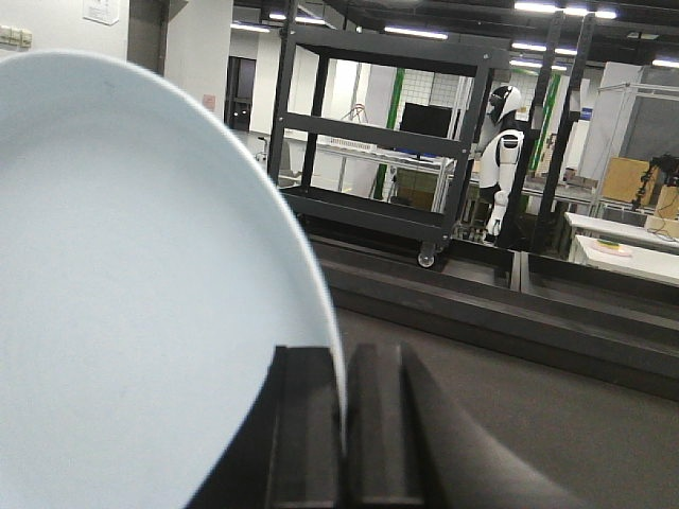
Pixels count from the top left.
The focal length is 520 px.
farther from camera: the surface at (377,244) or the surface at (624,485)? surface at (377,244)
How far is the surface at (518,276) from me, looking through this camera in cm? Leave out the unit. 162.4
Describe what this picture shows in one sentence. A large, smooth, pale curved object fills the left side of the view, with a black frame, a white and black humanoid robot and some tables in an indoor workspace behind it.
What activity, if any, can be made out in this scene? No clear task is visible
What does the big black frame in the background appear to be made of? Probably metal
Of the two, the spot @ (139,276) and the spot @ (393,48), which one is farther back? spot @ (393,48)
